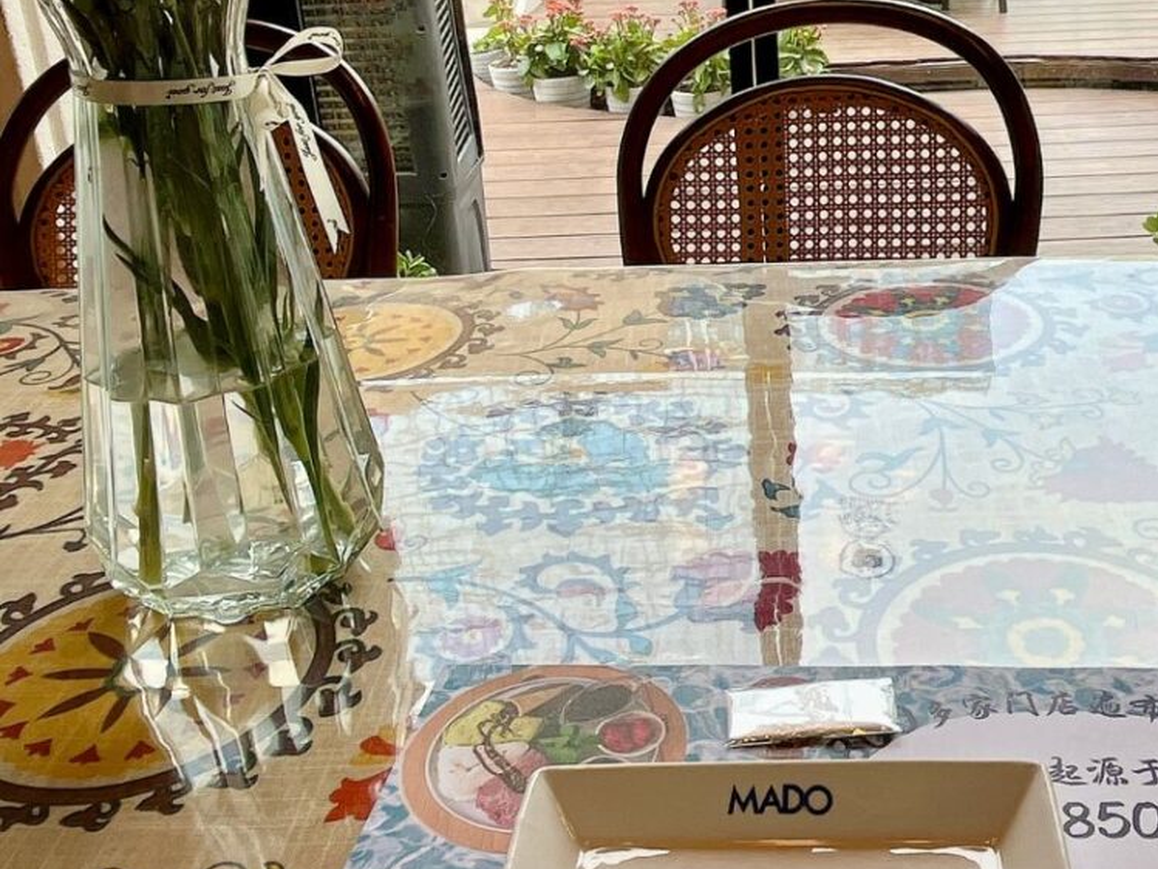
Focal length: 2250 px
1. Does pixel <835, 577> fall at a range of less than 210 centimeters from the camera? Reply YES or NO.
YES
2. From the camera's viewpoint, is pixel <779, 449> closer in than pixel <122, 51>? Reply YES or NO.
NO
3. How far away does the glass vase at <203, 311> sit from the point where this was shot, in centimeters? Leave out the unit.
84.8
